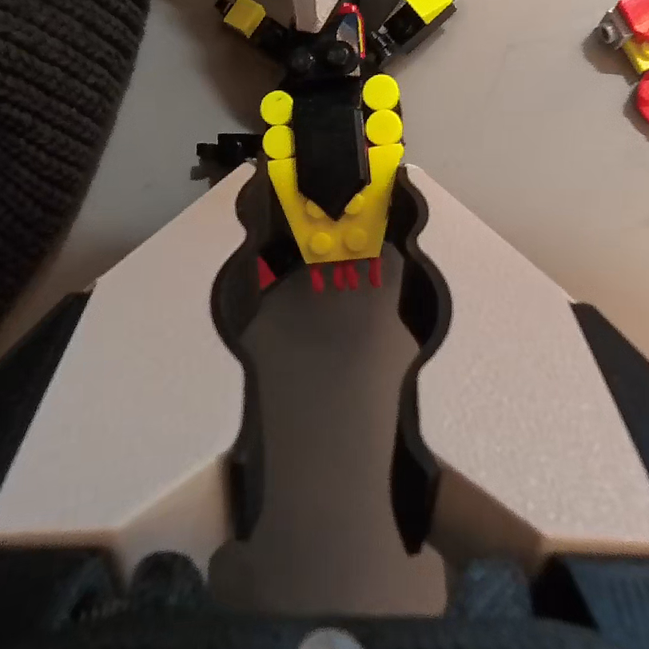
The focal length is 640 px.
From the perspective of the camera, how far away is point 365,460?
0.161m

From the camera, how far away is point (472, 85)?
0.153m

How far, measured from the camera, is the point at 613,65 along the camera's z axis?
0.146 metres

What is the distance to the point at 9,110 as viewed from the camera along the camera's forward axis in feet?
0.463

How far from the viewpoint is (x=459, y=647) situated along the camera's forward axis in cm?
5.6

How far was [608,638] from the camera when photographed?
6.0 cm

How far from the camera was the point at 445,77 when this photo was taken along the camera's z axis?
0.504ft

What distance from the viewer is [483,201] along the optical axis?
154mm

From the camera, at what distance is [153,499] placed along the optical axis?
70 mm
